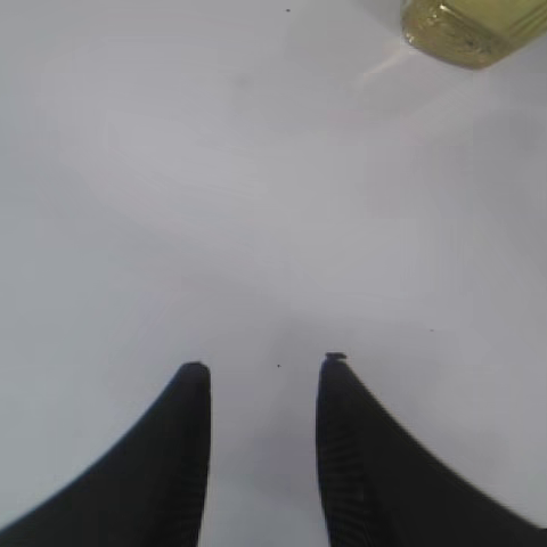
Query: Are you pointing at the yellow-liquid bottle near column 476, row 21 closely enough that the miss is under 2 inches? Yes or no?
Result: no
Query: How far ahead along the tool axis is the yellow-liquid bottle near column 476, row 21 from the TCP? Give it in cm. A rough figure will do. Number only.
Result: 18
